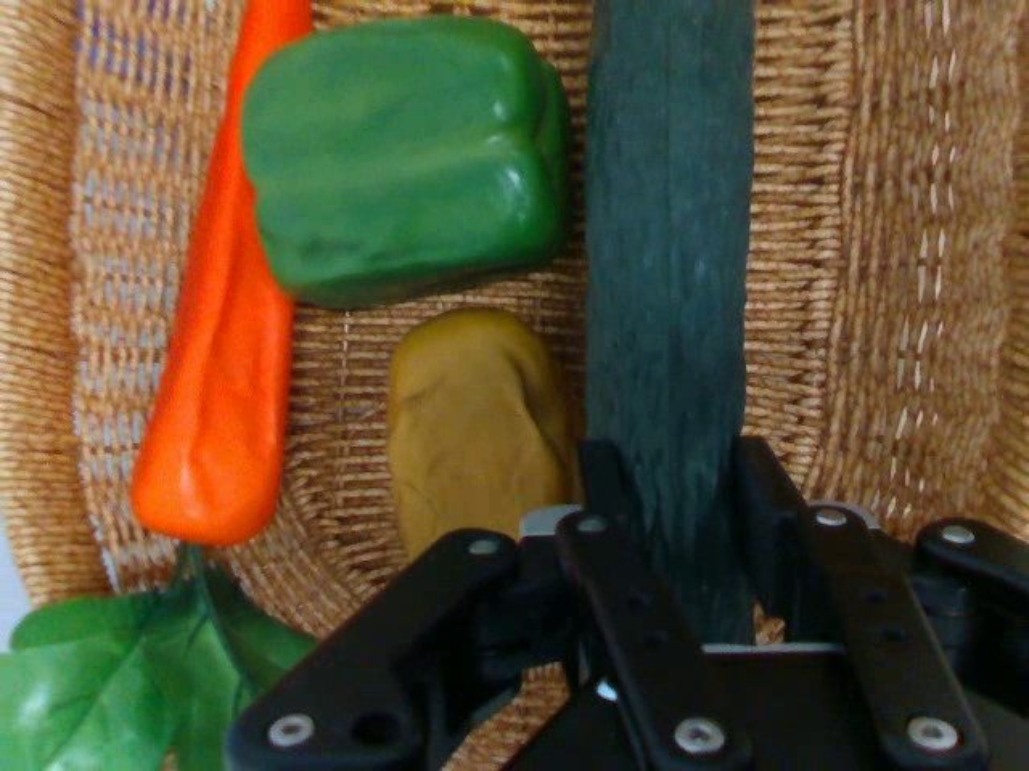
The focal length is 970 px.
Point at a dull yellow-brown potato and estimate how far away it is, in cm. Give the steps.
Pixel: (475, 424)
Edges: (388, 443), (567, 412)
Apparent span = √((567 - 388)² + (443 - 412)²) = 182 px
Physical span ≈ 4.5 cm
Distance from the camera = focal length · physical span / apparent span = 970 · 4.5 / 182 = 24.0 cm
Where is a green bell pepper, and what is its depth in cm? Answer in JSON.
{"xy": [404, 153], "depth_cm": 23.5}
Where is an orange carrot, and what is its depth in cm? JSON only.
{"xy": [227, 338], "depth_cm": 26.4}
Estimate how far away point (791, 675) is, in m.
0.115
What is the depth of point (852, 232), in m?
0.253
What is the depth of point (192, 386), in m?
0.261
